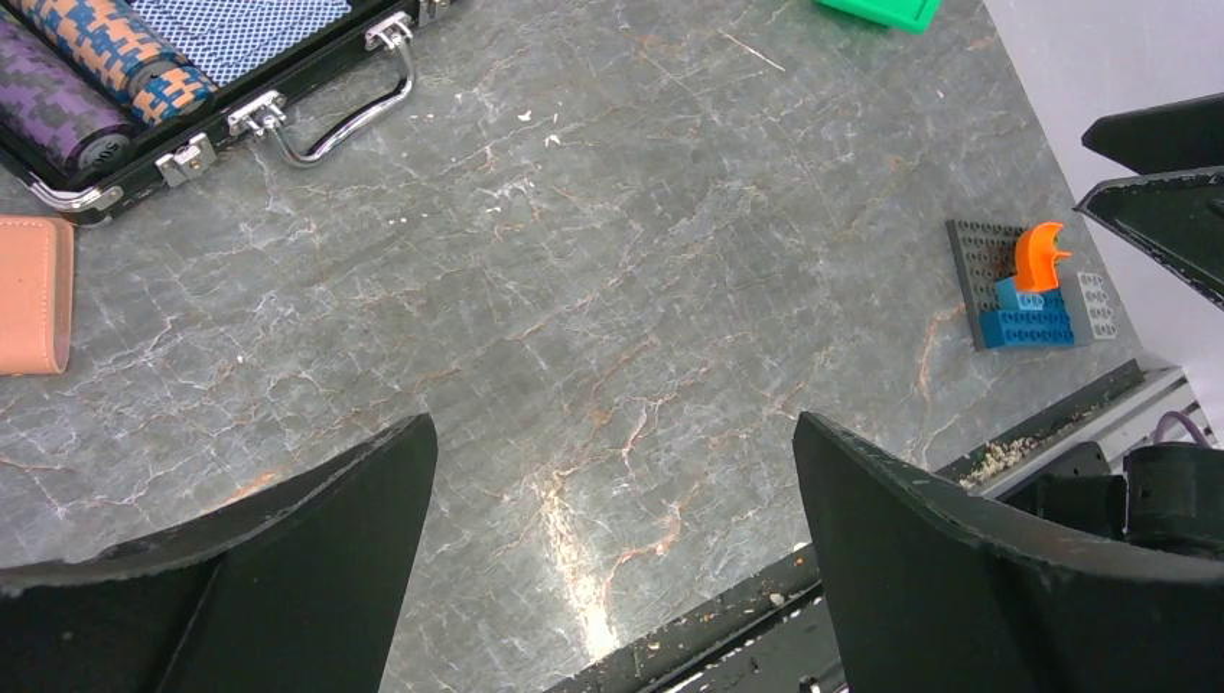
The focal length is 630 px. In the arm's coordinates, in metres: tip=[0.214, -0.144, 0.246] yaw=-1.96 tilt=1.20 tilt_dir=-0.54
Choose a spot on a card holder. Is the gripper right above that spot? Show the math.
Card holder: pixel (36, 238)
Spot straight below the gripper: (464, 491)
Offset right in the image ≈ -0.209 m
Offset up in the image ≈ 0.108 m
Image right, in the arm's axes = (cos(yaw), sin(yaw)) = (cos(-1.96), sin(-1.96)) = (-0.379, -0.925)
Image up, in the arm's axes = (-sin(yaw), cos(yaw)) = (0.925, -0.379)
Move = offset right · image right + offset up · image up = -0.209 · (-0.379, -0.925) + 0.108 · (0.925, -0.379) = (0.179, 0.152) m
New position = tip + move = (0.214, -0.144) + (0.179, 0.152) = (0.393, 0.008) m
Length of the move = √(0.179² + 0.152²) = 0.235 m
Lined up (within 0.02 m)? 0.235 ≥ 0.02, so no
